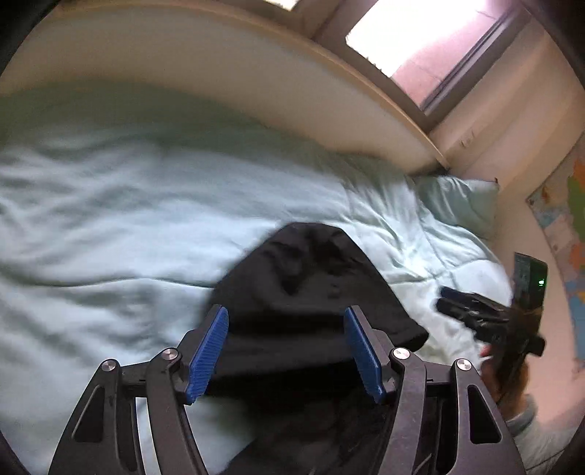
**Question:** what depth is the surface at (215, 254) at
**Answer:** About 23.1 centimeters.

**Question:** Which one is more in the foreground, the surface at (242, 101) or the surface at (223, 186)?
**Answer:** The surface at (223, 186).

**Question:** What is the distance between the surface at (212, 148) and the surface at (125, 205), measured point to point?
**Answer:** About 15.5 centimeters.

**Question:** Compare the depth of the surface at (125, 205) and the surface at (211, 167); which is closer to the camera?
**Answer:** The surface at (125, 205).

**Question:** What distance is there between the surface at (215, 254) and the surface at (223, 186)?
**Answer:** About 10.0 centimeters.

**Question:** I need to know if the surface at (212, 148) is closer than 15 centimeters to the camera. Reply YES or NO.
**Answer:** NO.

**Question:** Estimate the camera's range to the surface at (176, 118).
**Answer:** About 27.0 centimeters.

